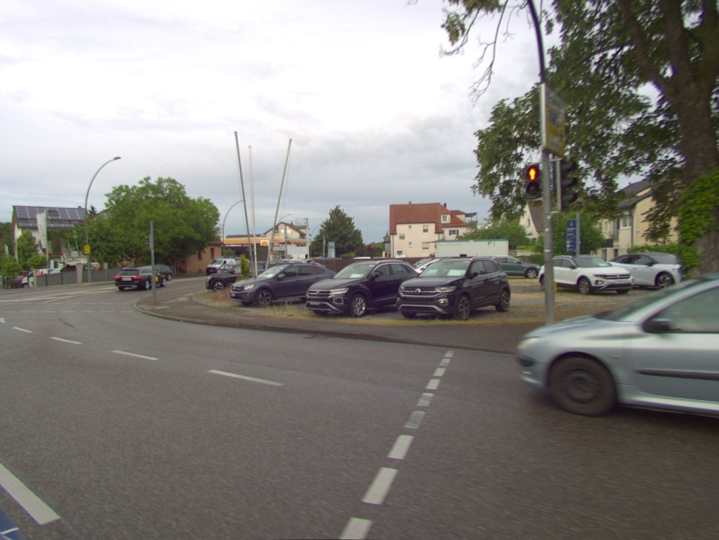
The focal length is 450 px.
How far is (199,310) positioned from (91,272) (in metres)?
26.8

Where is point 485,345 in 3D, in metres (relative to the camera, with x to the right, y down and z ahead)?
(2.24, 1.31, 8.20)

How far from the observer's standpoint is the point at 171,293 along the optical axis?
86.6ft

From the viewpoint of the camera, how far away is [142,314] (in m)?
15.9

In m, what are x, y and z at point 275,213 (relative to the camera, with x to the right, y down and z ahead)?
(-3.83, -2.48, 20.19)

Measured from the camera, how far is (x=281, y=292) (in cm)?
1619

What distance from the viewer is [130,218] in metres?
45.8

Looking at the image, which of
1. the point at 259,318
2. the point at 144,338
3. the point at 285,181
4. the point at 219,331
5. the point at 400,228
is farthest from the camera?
the point at 400,228

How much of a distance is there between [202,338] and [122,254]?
3668 centimetres

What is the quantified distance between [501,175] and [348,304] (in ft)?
17.3

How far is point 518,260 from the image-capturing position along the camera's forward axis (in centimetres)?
3146

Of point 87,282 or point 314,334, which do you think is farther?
point 87,282

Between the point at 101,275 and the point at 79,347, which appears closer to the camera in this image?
the point at 79,347

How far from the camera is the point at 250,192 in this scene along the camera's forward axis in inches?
841

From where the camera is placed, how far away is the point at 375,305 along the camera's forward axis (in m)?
13.0

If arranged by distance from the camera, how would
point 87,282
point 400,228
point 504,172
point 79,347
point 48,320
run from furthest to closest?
point 400,228 > point 87,282 > point 48,320 > point 504,172 > point 79,347

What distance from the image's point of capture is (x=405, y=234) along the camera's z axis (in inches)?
3085

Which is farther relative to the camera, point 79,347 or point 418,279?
point 418,279

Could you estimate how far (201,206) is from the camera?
157ft

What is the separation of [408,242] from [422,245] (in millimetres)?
2514

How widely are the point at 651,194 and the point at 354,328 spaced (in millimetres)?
8101

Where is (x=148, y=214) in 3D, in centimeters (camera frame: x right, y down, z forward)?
(-2196, -558, 4520)

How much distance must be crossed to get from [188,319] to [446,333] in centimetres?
814
